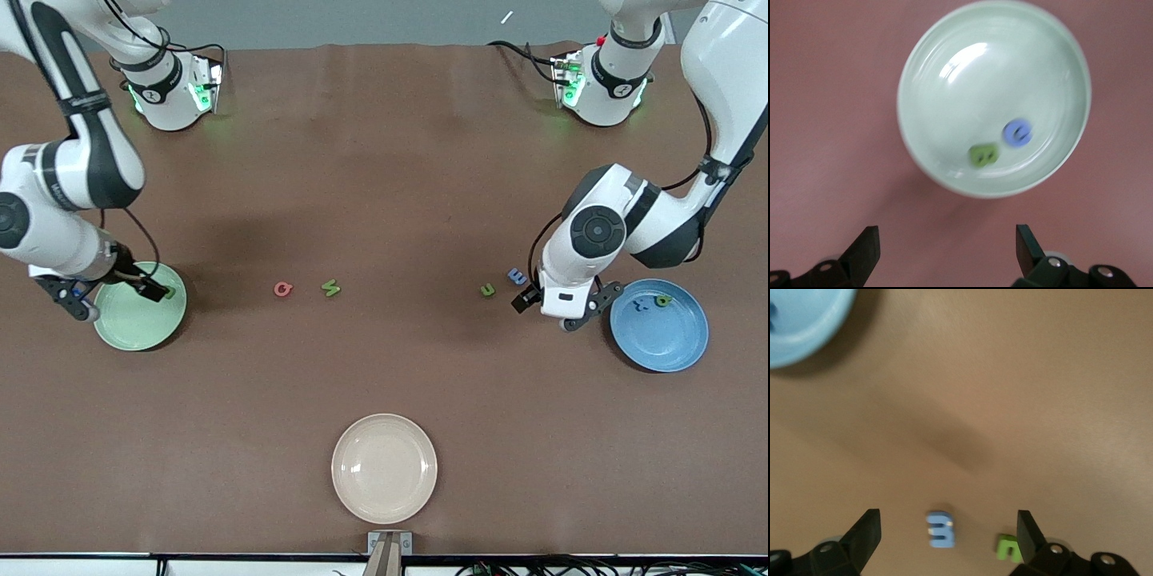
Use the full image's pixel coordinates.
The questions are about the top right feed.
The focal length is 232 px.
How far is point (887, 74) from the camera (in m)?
0.246
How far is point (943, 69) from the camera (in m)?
0.244
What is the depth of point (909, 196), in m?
0.282
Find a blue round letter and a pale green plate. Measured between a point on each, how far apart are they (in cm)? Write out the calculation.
Blue round letter: pixel (1017, 131), depth ~ 26.0 cm
Pale green plate: pixel (925, 72), depth ~ 24.1 cm
Gap across the image ~ 11.8 cm
Depth gap = 26.0 - 24.1 = 1.9 cm
Total distance = sqrt(gap across the image**2 + depth gap**2) = sqrt(11.8**2 + 1.9**2) = 12.0 cm
